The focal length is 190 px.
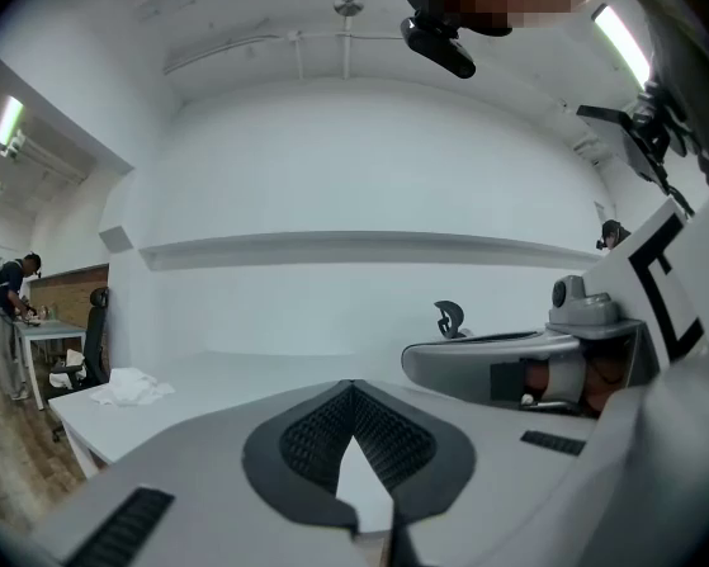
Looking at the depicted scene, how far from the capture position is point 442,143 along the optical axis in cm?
115.8

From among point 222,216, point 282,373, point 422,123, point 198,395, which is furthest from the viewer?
point 422,123

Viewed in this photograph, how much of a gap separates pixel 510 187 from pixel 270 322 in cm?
201.3

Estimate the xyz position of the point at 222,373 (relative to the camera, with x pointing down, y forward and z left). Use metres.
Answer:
(0.424, 0.743, 0.622)

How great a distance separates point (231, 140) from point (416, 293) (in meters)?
1.778

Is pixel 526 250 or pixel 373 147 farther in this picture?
pixel 526 250

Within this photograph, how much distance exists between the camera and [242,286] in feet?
3.797

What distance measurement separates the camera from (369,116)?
1.165 meters

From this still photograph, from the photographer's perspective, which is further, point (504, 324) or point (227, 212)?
point (504, 324)

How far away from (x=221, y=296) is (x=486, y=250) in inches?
75.76

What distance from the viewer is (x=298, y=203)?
1071mm

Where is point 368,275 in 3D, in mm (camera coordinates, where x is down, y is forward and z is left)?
(-49, 1204, -88)

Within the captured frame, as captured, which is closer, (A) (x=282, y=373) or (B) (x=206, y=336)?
(A) (x=282, y=373)

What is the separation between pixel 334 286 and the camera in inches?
46.71

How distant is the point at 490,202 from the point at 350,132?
1.087m

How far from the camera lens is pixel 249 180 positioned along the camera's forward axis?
1078 millimetres

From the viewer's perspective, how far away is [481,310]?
123.1 centimetres

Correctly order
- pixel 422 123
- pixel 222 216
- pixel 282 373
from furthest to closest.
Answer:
pixel 422 123 → pixel 222 216 → pixel 282 373

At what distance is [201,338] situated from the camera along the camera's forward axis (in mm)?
1101

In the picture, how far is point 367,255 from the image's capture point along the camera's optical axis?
1.218 metres

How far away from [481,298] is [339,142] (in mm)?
1470

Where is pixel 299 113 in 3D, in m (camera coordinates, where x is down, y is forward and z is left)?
(-1.302, 1.155, 0.408)

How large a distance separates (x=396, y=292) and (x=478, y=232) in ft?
2.206
